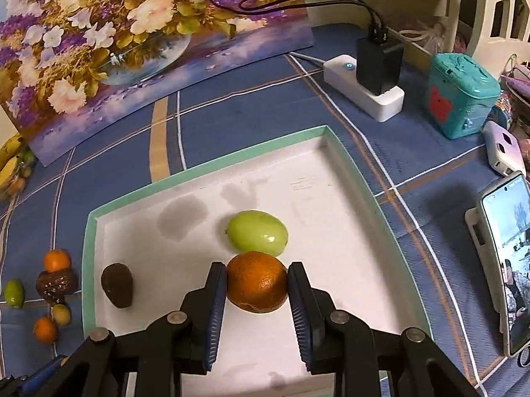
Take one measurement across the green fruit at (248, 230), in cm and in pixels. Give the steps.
Real span ≈ 4.9 cm
Endpoints: (226, 228), (288, 236)
Span in pixels = √((288 − 226)² + (236 − 228)²) = 63 px
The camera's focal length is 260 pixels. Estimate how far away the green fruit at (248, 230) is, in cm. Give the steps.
Distance from the camera = focal length × real span ÷ span in pixels = 260 × 4.9 ÷ 63 = 20.2 cm
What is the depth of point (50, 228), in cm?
30.2
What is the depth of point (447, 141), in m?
0.23
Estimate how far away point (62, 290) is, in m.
0.22
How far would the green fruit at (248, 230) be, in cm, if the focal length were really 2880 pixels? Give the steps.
Distance from the camera = focal length × real span ÷ span in pixels = 2880 × 4.9 ÷ 63 = 224.0 cm
